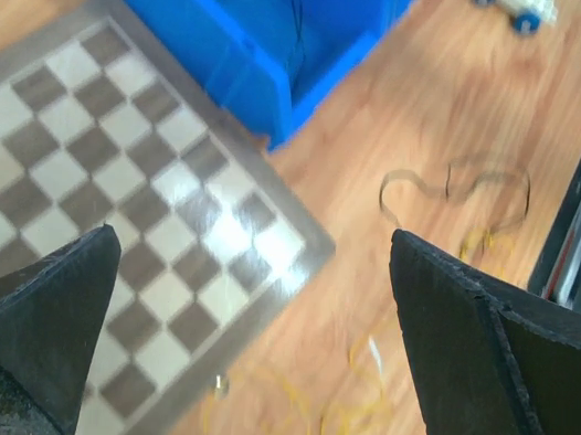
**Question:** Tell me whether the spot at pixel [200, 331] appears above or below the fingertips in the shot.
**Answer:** Below

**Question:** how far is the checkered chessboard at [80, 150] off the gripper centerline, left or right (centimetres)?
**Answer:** Left 12.9 centimetres

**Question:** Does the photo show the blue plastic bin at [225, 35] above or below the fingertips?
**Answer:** Above

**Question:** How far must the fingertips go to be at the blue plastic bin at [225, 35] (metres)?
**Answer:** Roughly 0.204 metres

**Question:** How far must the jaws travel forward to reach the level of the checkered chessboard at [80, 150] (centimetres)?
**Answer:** Roughly 15.9 centimetres

